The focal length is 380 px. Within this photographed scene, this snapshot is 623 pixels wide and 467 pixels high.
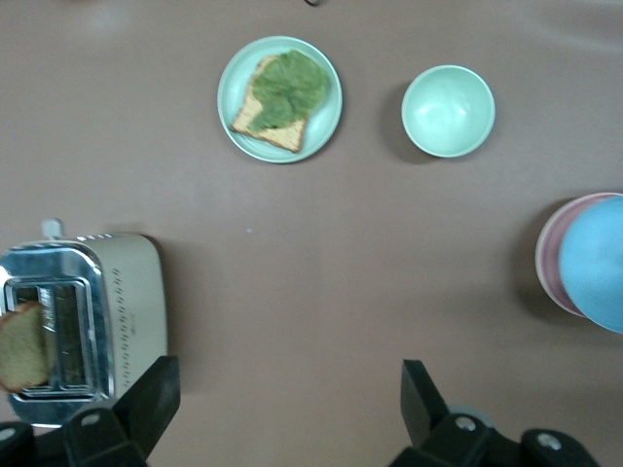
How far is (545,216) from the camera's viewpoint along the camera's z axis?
60.7cm

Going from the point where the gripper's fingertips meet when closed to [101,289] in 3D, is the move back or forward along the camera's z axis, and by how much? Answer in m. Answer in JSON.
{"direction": "forward", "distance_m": 0.321}

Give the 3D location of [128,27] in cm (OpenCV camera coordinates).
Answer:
(-31.3, -35.5, 63.1)

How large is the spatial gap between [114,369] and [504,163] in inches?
25.75

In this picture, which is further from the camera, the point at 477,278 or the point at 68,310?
the point at 477,278

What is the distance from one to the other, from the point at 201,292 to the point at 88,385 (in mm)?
215

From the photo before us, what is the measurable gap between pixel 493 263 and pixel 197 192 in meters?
0.51

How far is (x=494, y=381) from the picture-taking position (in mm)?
631

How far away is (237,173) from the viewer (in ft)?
2.09

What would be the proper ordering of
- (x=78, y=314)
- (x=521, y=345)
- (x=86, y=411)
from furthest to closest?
(x=521, y=345) → (x=78, y=314) → (x=86, y=411)

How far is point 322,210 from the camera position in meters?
0.63

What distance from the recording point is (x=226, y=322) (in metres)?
0.66

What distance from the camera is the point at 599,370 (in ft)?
2.03

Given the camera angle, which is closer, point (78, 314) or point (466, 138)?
point (78, 314)

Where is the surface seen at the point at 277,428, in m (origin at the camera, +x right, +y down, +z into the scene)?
(-0.065, 0.337, 0.662)

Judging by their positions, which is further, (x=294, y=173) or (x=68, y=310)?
(x=294, y=173)

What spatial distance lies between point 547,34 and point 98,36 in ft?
2.41

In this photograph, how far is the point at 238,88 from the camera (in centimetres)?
61.4

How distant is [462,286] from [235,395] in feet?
1.43

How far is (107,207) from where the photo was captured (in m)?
0.65

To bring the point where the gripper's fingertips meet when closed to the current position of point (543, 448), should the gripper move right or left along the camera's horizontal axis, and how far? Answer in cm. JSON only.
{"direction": "right", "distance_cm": 6.7}

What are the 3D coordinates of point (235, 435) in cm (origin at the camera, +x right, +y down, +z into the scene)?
(-14.2, 35.2, 66.8)

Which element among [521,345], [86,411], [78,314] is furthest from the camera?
[521,345]

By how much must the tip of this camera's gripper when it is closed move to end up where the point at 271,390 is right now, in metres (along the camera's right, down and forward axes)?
(-0.066, 0.205, 0.494)

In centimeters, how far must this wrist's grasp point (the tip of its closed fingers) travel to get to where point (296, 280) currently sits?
47.8

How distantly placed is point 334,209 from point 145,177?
329 mm

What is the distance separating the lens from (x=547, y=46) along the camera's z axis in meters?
0.59
